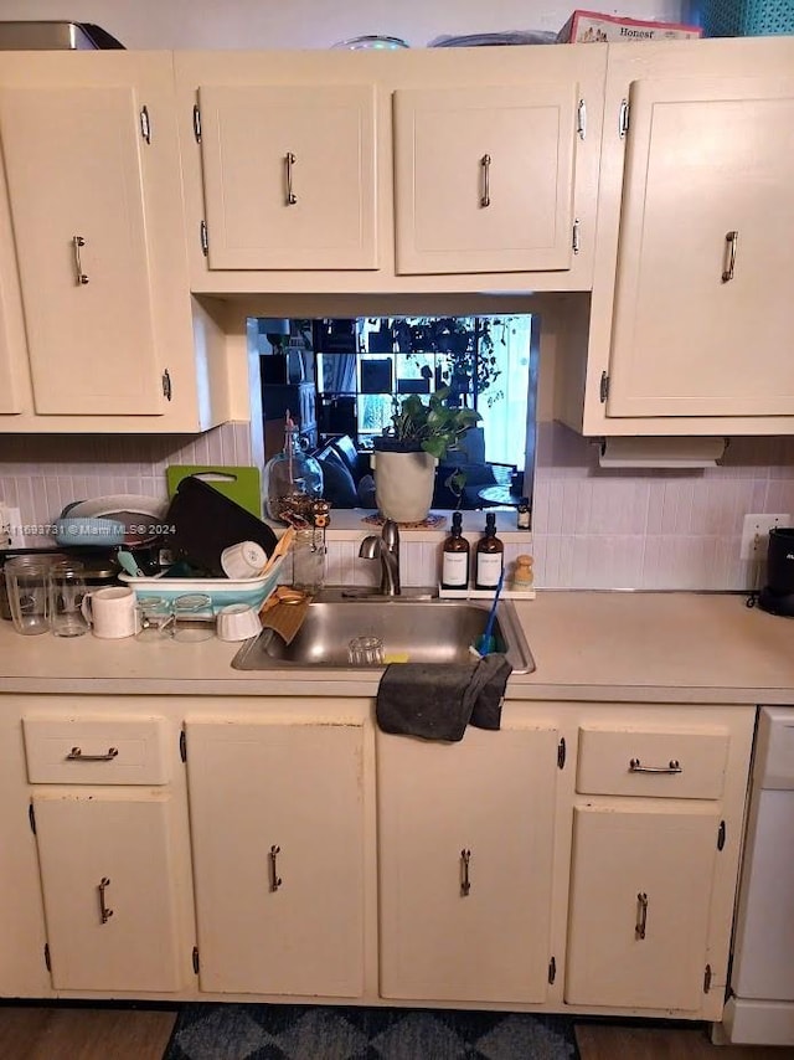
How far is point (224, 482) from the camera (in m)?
1.91
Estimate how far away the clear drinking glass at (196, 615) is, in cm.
161.7
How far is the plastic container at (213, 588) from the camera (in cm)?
165.4
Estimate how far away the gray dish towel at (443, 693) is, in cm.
139.0
